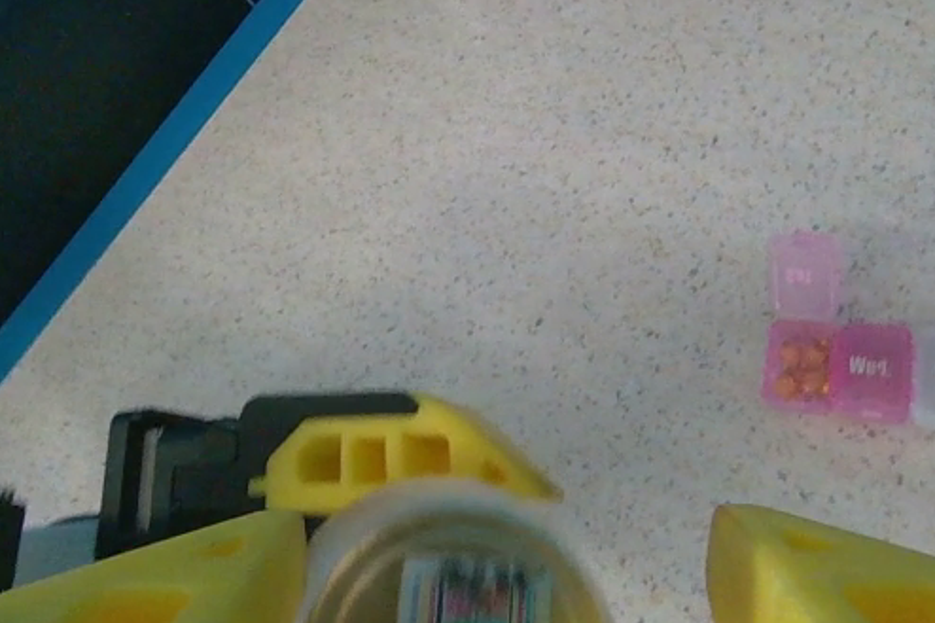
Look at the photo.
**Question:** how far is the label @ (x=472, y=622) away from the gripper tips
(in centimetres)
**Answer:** 2.7 cm

